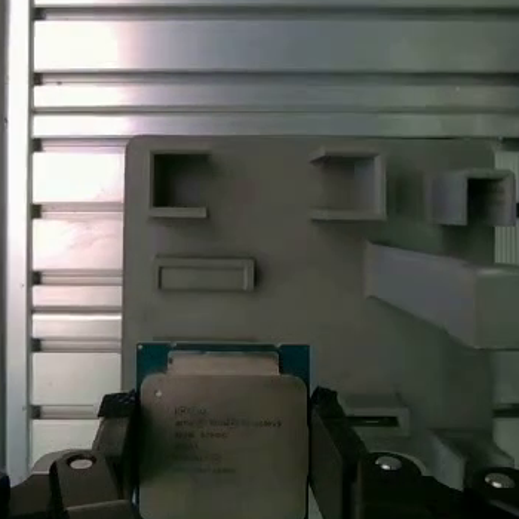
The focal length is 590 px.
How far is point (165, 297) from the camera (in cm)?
34.2
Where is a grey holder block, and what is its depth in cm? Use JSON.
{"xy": [490, 306], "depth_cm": 20.4}
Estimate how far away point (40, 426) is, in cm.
34.9
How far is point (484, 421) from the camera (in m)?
0.34
